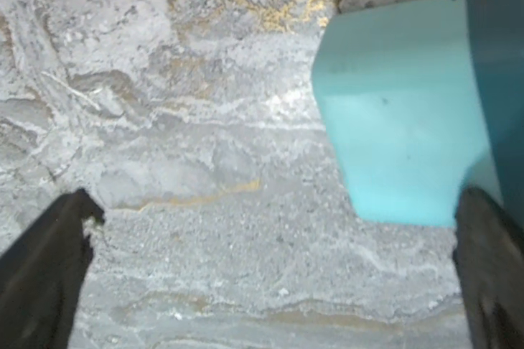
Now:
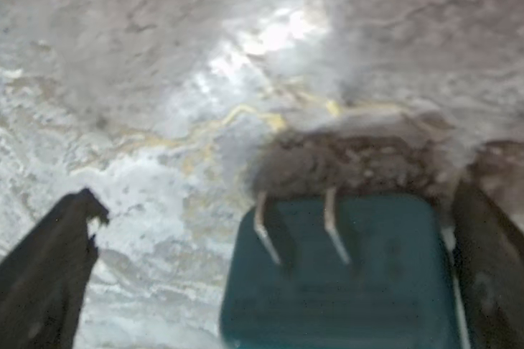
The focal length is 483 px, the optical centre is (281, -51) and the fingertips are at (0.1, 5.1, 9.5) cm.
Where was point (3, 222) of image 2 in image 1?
[31, 56]
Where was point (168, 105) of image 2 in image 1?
out of view
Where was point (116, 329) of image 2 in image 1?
[127, 179]
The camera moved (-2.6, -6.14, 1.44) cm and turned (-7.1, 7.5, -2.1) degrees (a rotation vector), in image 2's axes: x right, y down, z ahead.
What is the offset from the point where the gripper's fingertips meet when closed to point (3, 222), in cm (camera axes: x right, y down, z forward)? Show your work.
Same point in image 1: (31, 56)
Lens distortion: small
Without the rotation = (31, 56) rotated by (7.1, -7.5, 2.1) degrees = (-53, -10)
Disparity in y = -10 - 222 = -232 px
Pixels from centre = -10 - (-51) = 41 px
Depth = (focal length · move down - pixels from centre · move ahead) / disparity = (483 · (-6.14) - 41 · 1.44) / (-232) = (-2965.62 - 59.04) / (-232) = -3024.66 / (-232) = 13.0 cm
Right of the camera ≈ -7.4 cm
Down from the camera ≈ 6.8 cm
Offset = (right, down, depth) - fingertips = (-7.4, 6.8, 13.0) - (0.1, 5.1, 9.5) = (-7.5, 1.7, 3.5) cm
Would the fingertips close on that exact spot? no
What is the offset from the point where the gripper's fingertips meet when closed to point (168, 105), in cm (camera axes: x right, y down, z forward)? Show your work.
Same point in image 1: out of view, so can't triangulate
Depth ≈ 9.8 cm
Right of the camera ≈ -2.3 cm
Down from the camera ≈ 3.0 cm
Offset = (right, down, depth) - fingertips = (-2.3, 3.0, 9.8) - (0.1, 5.1, 9.5) = (-2.4, -2.1, 0.3) cm
Would the fingertips close on that exact spot? maybe
